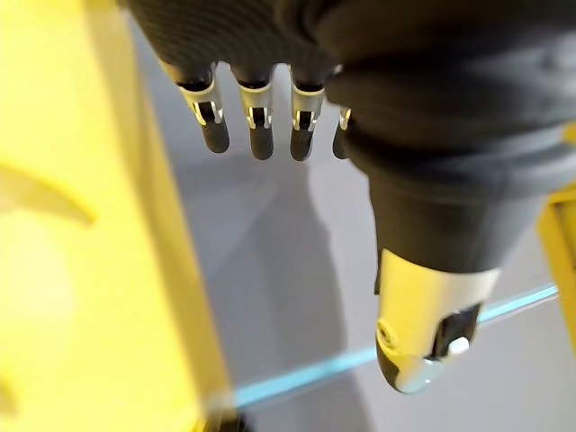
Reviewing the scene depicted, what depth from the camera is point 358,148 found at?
6.0 centimetres

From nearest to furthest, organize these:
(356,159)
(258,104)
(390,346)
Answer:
(356,159), (390,346), (258,104)

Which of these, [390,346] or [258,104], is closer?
[390,346]

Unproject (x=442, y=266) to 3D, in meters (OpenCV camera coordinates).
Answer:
(0.034, 0.010, 0.063)

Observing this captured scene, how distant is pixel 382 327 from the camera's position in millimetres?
89

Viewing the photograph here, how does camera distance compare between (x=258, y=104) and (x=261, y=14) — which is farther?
(x=258, y=104)

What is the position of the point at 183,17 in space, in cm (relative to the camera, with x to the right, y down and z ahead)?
(-2.5, -4.6, 6.1)

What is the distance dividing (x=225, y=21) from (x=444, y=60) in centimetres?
4.7

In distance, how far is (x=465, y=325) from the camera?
72mm

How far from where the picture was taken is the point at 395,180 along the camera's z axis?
0.056m

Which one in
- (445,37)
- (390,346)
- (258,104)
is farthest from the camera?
(258,104)

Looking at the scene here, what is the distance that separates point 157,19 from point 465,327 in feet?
0.352

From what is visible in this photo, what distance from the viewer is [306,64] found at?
7.6 centimetres

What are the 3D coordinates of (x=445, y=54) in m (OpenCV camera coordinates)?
(0.023, -0.026, 0.042)

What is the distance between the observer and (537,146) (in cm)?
4.7

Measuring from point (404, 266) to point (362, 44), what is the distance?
50 millimetres

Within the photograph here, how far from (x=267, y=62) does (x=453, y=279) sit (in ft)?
0.252

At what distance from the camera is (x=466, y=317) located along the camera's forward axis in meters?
0.070

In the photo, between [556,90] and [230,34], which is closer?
[556,90]

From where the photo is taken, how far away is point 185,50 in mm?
73

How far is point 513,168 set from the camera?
0.048 m
